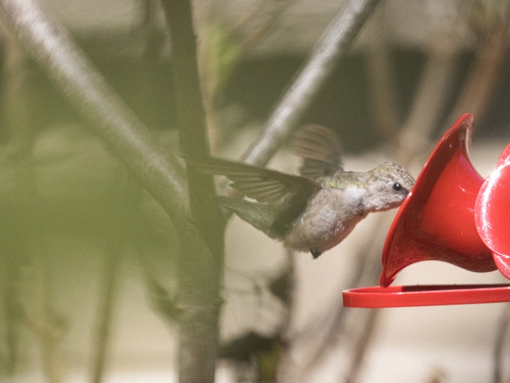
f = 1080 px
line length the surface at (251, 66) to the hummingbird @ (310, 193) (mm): 144
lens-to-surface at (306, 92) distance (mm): 357
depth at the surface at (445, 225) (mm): 346
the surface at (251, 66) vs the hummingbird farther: surface at (251, 66)
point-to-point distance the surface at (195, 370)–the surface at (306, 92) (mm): 98
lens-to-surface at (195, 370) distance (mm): 329
